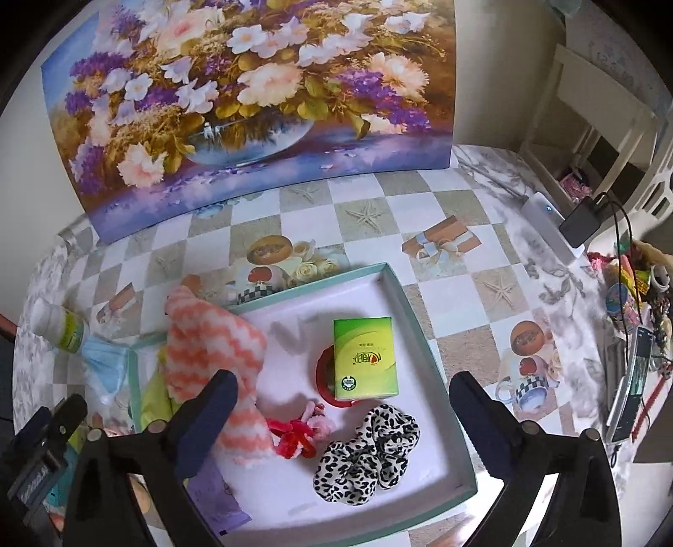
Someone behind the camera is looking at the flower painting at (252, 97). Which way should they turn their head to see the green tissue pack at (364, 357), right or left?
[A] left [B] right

B

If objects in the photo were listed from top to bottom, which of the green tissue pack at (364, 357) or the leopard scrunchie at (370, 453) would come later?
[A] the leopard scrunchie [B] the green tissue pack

A

